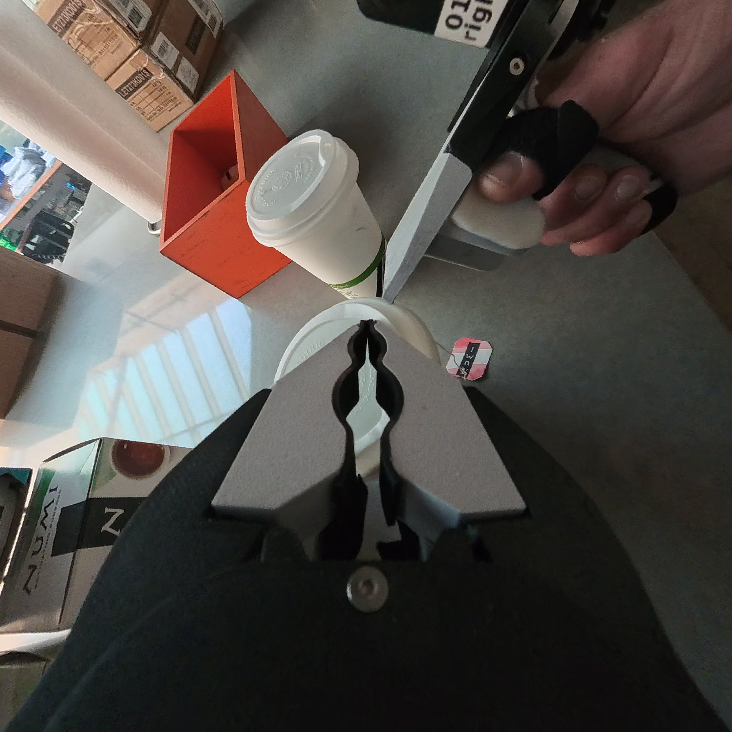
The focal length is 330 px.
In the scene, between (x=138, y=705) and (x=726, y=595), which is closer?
(x=138, y=705)

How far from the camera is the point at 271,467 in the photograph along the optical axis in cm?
7.3

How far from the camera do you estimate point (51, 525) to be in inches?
6.95

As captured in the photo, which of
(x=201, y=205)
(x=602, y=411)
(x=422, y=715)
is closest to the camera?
(x=422, y=715)

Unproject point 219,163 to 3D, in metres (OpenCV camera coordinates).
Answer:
(-0.229, -0.317, 0.512)

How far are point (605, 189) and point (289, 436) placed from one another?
0.603 ft

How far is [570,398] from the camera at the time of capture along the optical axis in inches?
8.12

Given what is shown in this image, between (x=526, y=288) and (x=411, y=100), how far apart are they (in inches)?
11.83

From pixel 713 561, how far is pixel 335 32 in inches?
31.21

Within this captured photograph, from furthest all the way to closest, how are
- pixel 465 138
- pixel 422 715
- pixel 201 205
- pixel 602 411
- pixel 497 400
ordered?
pixel 201 205 > pixel 497 400 > pixel 602 411 > pixel 465 138 > pixel 422 715

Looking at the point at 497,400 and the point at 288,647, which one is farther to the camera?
the point at 497,400

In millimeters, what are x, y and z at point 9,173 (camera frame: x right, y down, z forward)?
(-3010, -1629, 2796)

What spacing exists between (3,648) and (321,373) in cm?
22.2

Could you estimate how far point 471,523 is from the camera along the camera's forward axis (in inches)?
2.46

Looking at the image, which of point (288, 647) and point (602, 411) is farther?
point (602, 411)

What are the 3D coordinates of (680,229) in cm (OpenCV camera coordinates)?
(110.9, -48.3, 113.2)

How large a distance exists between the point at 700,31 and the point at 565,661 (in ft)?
0.674

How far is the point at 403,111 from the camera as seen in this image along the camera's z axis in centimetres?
38.5

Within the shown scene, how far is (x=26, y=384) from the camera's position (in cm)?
72.7

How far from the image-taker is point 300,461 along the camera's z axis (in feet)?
0.243

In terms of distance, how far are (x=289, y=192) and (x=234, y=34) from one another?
0.993 m

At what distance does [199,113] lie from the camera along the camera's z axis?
0.453 meters

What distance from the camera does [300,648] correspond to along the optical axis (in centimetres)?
4.4
